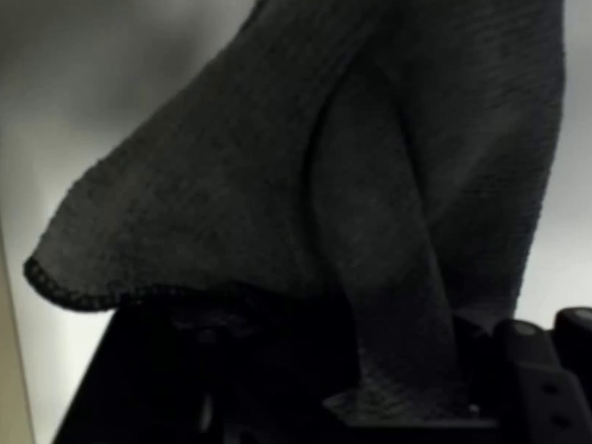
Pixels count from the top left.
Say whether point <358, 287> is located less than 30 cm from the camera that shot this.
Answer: Yes
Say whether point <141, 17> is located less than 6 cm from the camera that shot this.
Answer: No
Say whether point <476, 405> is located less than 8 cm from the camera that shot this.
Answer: No
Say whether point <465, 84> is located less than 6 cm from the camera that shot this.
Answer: No
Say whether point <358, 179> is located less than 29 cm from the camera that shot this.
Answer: Yes
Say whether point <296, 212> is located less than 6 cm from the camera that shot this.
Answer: No
